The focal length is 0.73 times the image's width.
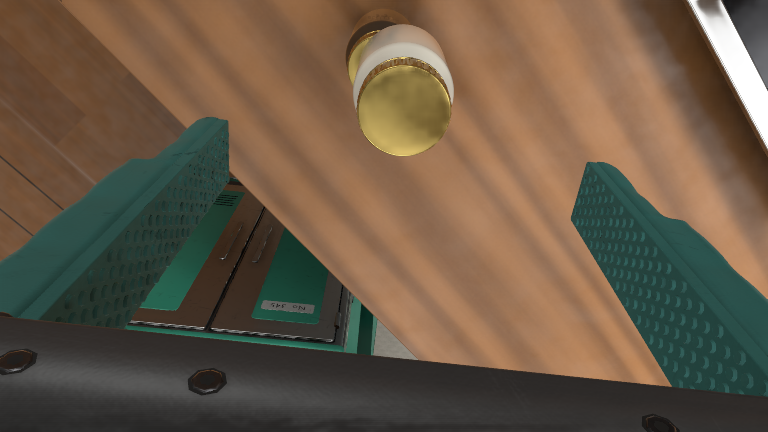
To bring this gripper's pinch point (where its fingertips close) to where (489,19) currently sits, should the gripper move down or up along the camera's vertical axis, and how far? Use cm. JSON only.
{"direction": "up", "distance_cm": 14.0}

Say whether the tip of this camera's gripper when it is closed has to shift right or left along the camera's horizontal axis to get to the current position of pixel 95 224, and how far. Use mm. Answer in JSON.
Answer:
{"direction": "left", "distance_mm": 71}

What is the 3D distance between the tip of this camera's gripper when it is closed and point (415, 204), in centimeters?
32.0

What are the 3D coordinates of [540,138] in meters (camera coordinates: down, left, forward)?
(-0.068, -0.137, 0.495)

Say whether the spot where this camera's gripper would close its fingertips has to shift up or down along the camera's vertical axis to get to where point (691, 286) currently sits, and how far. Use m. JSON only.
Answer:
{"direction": "down", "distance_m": 0.033}

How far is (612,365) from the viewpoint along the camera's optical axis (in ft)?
2.005

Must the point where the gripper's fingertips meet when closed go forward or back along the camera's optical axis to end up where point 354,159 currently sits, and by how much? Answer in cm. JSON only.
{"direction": "forward", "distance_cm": 30.0}

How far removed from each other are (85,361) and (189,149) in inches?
4.25

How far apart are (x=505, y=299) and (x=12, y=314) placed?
20.45 inches

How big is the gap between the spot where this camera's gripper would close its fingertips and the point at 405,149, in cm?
8.4

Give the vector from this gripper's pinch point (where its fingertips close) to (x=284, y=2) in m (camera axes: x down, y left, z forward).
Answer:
(-0.153, 0.087, 0.240)

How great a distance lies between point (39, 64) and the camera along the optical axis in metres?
1.414

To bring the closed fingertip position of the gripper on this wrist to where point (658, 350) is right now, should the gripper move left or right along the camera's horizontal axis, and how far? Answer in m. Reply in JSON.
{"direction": "right", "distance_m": 0.061}

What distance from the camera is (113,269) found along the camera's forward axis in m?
0.120

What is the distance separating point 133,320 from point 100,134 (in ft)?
2.861

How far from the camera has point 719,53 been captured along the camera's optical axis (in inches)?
16.46

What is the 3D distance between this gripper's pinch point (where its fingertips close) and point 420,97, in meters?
0.082

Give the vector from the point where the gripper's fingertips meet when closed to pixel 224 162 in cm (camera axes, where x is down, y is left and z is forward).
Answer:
(-0.3, 6.5, -0.6)

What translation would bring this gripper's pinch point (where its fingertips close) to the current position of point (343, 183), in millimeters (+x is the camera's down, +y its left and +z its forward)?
(-13, 45, 311)

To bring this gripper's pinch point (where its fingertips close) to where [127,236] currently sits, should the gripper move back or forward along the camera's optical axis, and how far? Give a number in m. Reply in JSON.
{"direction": "back", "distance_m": 0.082}
